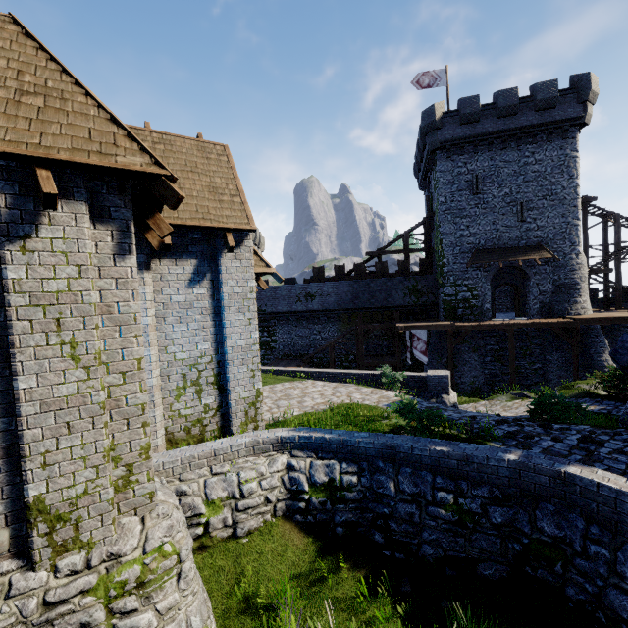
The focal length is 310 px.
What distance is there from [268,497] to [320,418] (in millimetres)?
2970

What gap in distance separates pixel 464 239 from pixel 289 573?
995 inches

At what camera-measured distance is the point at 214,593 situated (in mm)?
6008

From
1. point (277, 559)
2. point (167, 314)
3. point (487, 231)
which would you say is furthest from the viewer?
point (487, 231)

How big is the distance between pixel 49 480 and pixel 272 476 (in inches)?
161

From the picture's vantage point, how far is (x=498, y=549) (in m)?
5.80

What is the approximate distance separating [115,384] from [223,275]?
428 centimetres

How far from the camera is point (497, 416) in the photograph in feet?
33.4

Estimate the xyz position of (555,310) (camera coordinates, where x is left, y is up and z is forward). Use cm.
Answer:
(-1822, 26, 2366)

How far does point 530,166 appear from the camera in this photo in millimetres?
23844

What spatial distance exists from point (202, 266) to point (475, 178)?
2435 cm

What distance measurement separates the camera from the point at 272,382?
15367mm

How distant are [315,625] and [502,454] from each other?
4648mm

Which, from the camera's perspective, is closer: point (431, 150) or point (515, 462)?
point (515, 462)

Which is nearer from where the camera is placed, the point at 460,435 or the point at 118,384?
the point at 118,384

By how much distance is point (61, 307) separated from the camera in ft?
14.6

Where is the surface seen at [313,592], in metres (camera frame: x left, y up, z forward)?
(0.01, -5.41, 6.11)

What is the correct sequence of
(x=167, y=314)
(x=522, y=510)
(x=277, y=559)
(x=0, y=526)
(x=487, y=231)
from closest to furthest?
(x=0, y=526) → (x=522, y=510) → (x=277, y=559) → (x=167, y=314) → (x=487, y=231)

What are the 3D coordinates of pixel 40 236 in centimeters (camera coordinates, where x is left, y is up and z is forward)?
(377, 106, 434)

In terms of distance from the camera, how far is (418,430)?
7973 mm

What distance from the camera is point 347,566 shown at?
21.0 feet

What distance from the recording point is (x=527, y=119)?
23.3 meters

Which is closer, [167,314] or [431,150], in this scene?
[167,314]
